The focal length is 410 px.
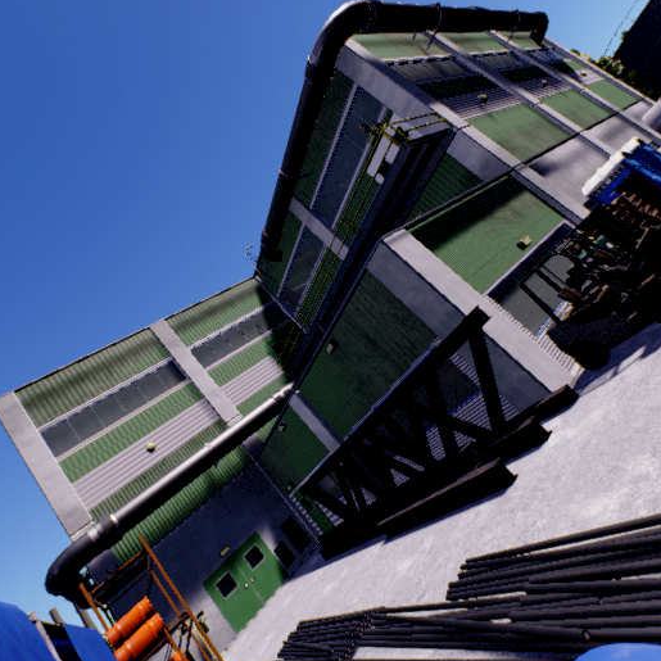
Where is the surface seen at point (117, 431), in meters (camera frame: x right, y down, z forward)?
(-10.62, 4.94, 20.60)

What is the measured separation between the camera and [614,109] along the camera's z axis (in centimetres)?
2400

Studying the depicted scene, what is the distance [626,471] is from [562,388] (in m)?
3.44

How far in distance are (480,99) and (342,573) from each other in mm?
19037

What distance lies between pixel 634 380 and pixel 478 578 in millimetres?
3871

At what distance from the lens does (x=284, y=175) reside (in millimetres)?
20045

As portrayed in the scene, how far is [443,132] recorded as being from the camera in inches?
586

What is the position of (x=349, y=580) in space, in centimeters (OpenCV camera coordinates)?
(45, 614, 1065)

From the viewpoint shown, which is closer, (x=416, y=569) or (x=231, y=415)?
(x=416, y=569)

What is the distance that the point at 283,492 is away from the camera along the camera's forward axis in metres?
21.4

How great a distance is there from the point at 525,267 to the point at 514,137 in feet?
27.5

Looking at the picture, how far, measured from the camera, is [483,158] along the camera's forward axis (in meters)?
14.8

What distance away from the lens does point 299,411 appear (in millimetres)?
16081

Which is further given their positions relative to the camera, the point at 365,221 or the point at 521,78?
the point at 521,78

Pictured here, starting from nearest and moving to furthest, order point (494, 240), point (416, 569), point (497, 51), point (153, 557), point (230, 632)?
point (416, 569)
point (494, 240)
point (153, 557)
point (230, 632)
point (497, 51)

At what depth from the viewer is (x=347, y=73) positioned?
16.7 m

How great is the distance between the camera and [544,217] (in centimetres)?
1339

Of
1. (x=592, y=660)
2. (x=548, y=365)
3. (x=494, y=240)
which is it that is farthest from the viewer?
(x=494, y=240)

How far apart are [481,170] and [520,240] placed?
4.81 metres

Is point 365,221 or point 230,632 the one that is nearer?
point 365,221

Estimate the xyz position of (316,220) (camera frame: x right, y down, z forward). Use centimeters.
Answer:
(-81, -611, 2206)

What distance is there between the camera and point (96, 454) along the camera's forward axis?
64.8 feet

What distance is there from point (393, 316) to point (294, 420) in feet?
27.1
